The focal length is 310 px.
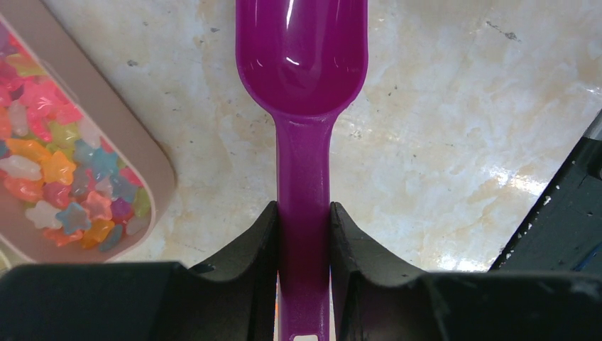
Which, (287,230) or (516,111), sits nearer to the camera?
(287,230)

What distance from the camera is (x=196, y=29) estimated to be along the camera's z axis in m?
0.184

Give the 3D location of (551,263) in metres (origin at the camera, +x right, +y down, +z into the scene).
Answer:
(0.204, 0.077, 0.252)

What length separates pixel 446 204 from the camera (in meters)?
0.232

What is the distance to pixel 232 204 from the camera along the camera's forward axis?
0.228 meters

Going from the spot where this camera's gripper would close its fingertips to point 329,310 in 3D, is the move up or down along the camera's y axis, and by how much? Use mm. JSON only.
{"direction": "down", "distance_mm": 41}

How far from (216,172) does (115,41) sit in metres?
0.101

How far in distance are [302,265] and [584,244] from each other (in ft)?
0.837

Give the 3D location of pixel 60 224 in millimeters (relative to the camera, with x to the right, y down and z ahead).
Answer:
(-164, 36, 202)

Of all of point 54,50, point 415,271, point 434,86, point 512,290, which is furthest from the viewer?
point 434,86

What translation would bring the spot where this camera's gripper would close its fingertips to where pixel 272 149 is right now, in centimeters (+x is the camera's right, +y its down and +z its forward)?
(-2.3, -3.4, 6.4)

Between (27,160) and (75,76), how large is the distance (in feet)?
0.231

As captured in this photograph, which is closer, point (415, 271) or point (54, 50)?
point (415, 271)

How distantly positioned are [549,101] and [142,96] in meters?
0.271

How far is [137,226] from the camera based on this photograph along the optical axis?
0.206 metres

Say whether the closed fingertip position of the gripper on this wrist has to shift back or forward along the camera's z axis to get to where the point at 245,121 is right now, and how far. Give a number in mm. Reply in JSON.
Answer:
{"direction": "forward", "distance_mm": 56}

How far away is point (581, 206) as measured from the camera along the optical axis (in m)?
0.232

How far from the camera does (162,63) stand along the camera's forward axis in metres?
0.191

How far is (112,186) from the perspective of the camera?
0.652 ft

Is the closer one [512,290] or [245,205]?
[512,290]

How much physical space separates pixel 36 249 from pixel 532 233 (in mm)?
356

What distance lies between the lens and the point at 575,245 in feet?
0.802

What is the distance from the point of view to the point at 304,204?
0.412 ft

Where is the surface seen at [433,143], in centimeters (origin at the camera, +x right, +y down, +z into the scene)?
(8.9, -1.9, 21.4)

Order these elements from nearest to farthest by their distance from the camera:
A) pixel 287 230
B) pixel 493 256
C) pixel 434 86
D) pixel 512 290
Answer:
1. pixel 512 290
2. pixel 287 230
3. pixel 434 86
4. pixel 493 256

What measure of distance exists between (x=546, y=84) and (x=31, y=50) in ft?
0.970

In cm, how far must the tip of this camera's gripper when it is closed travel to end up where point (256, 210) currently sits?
9.1
